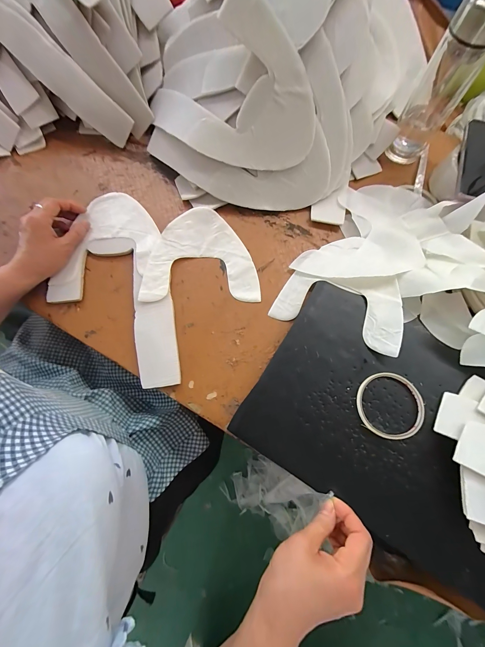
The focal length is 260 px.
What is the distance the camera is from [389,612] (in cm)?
82.5

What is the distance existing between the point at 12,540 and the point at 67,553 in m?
0.035

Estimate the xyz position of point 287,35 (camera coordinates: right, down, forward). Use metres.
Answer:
(0.059, -0.371, 0.343)

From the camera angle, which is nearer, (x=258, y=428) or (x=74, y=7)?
(x=258, y=428)

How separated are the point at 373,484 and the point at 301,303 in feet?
0.837

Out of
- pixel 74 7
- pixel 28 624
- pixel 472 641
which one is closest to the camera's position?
pixel 28 624

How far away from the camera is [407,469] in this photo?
31.9cm

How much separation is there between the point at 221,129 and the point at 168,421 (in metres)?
0.460

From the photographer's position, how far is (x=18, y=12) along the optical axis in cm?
41.7

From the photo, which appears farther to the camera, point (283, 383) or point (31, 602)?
point (283, 383)

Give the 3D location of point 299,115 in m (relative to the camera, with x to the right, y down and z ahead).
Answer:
(0.084, -0.302, 0.384)

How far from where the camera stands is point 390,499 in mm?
307

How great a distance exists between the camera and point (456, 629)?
2.557 ft

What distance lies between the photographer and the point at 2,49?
430 millimetres

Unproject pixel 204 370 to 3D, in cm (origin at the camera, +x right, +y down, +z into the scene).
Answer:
(-5.7, 7.1, 37.6)

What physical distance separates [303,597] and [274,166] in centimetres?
53.3

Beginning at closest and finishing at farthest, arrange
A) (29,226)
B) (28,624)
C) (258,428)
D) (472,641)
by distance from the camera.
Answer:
1. (28,624)
2. (258,428)
3. (29,226)
4. (472,641)

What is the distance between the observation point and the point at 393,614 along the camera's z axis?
82.1cm

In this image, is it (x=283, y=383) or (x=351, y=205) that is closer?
(x=283, y=383)

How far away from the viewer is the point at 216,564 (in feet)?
2.755

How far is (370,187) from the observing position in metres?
0.463

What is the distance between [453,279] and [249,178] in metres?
0.335

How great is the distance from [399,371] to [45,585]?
0.401 meters
